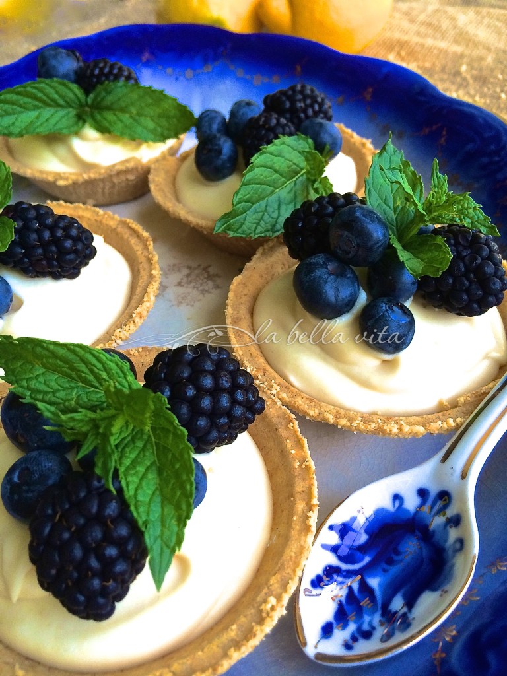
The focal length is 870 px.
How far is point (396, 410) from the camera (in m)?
0.21
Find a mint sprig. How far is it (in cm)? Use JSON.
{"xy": [419, 211], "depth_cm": 21.1}
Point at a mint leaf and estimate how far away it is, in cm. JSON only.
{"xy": [157, 478], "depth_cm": 17.2}
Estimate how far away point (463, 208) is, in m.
0.21
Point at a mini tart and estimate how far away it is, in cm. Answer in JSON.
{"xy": [207, 225], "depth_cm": 25.8}
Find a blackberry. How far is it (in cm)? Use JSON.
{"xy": [85, 545], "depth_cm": 16.3}
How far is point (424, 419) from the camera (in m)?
0.21
